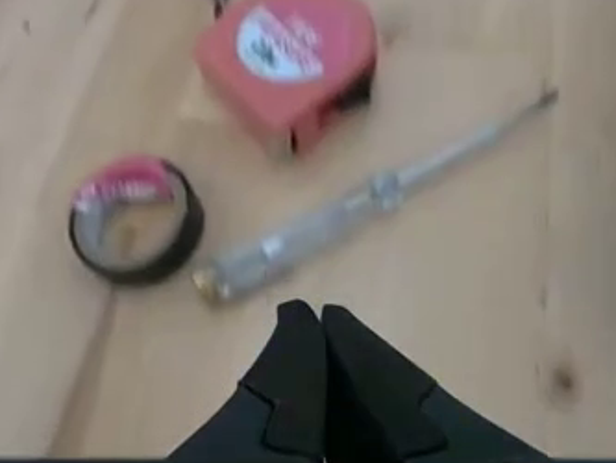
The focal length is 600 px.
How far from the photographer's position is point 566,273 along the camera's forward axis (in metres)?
0.183

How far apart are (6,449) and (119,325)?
0.049m

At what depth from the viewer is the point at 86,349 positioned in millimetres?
187

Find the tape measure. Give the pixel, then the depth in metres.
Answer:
[289, 56], 0.206 metres

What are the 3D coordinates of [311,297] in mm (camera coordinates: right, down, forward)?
(1, 20, 187)

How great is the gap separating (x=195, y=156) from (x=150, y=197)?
2.3cm

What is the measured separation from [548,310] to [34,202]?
0.584 feet

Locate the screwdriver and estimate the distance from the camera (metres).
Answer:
(369,202), 0.200 metres

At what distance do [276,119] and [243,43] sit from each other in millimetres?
35

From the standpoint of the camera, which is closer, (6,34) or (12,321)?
(12,321)

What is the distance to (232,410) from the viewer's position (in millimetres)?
67

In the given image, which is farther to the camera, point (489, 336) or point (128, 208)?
point (128, 208)

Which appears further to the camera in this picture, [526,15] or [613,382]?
[526,15]

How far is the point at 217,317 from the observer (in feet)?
0.615

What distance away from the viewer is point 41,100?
237 millimetres

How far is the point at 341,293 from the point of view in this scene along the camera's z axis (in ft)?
0.614

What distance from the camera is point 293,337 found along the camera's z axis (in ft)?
0.295

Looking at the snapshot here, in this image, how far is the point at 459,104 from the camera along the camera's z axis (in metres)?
0.214

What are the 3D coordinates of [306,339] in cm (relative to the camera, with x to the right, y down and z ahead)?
(0.0, 1.6, 8.9)
